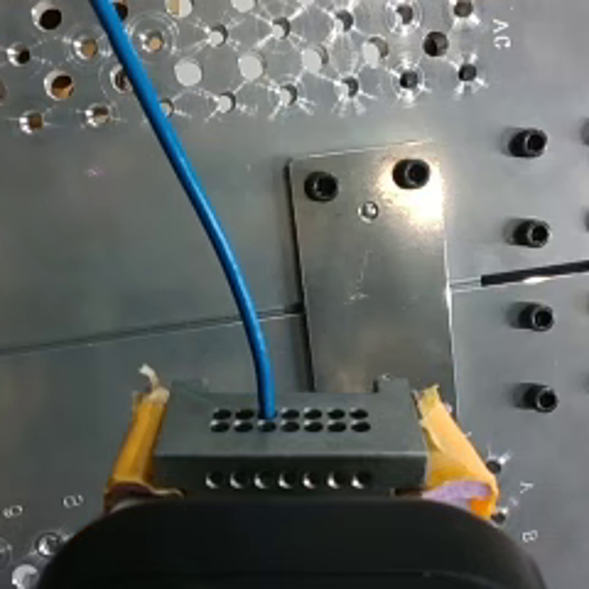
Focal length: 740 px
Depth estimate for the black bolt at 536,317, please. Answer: 26.2 cm.
